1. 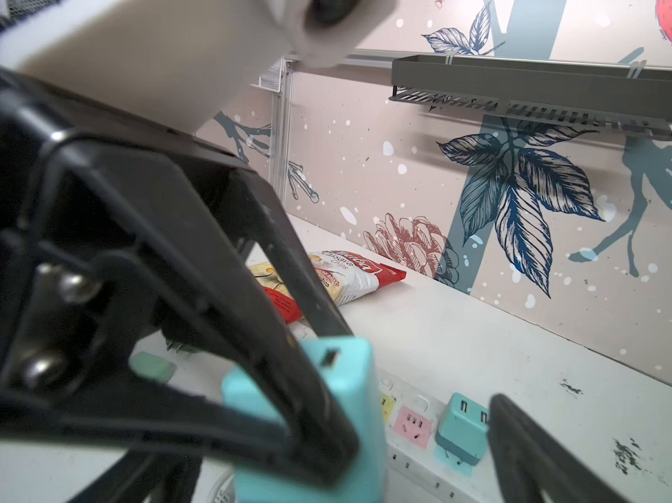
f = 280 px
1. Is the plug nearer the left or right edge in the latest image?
Right.
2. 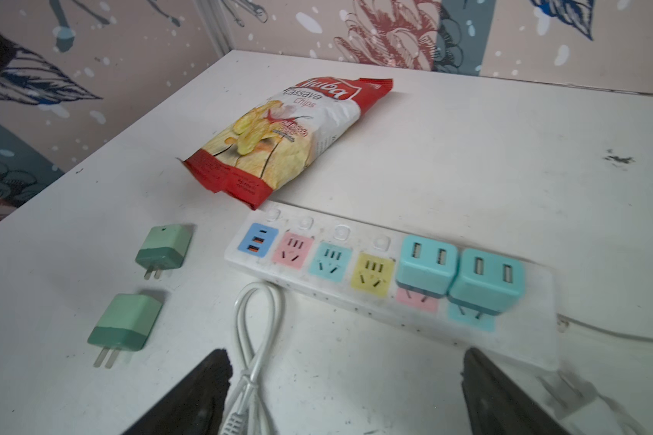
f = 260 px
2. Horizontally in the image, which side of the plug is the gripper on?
Right.
